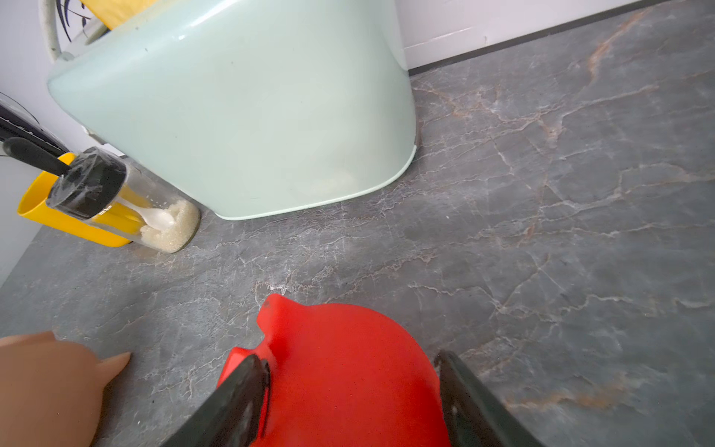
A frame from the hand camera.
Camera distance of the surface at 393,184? 22.6cm
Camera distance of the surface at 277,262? 23.8cm
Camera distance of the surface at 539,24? 25.2cm
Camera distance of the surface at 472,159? 20.7cm
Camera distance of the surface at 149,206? 26.0cm
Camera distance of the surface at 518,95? 21.7cm
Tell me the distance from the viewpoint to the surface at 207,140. 16.6cm
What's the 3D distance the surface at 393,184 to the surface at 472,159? 6.7cm
